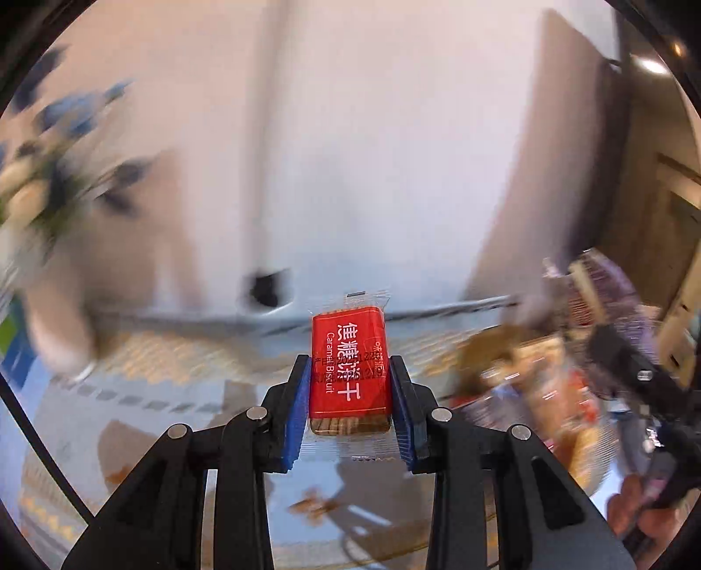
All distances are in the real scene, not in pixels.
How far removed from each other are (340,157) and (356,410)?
23.6 cm

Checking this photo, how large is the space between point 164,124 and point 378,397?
0.305 m

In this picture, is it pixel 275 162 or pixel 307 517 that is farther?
pixel 275 162

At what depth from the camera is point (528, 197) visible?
11.83 inches

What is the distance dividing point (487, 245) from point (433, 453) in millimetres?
341

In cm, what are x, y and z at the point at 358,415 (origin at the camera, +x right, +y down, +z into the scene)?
(0.4, 4.9, 10.0)

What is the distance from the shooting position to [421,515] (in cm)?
18.6

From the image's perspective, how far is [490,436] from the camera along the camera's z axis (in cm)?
6.7

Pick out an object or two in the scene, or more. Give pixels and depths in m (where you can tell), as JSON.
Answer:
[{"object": "chip bag", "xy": [587, 289]}, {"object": "golden basket", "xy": [495, 346], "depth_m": 0.325}, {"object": "red caramel biscuit pack", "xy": [349, 364], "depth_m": 0.112}]

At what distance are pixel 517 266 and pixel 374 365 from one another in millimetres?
377

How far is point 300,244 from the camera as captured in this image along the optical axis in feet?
0.966

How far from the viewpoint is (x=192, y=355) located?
0.874 ft

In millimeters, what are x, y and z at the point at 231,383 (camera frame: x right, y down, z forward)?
(-128, 99, 262)

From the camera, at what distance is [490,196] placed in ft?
0.966

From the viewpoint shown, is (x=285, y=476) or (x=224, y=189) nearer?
(x=285, y=476)

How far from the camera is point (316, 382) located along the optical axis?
11.1 cm

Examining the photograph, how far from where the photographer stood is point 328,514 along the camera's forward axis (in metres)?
0.182

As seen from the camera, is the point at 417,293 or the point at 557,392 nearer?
the point at 557,392
